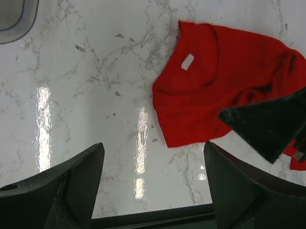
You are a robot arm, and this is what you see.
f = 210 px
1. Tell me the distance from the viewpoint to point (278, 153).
The range from the camera to point (278, 153) is 20 cm.
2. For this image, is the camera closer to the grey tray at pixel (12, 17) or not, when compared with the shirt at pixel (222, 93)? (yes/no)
Yes
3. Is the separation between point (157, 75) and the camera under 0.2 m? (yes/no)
No
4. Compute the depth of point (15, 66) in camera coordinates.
Point (15, 66) is at a depth of 29 cm.
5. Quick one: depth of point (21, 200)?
In camera coordinates, point (21, 200) has a depth of 6 cm.
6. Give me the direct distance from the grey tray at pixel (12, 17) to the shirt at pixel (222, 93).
The distance of the grey tray at pixel (12, 17) from the shirt at pixel (222, 93) is about 35 cm.
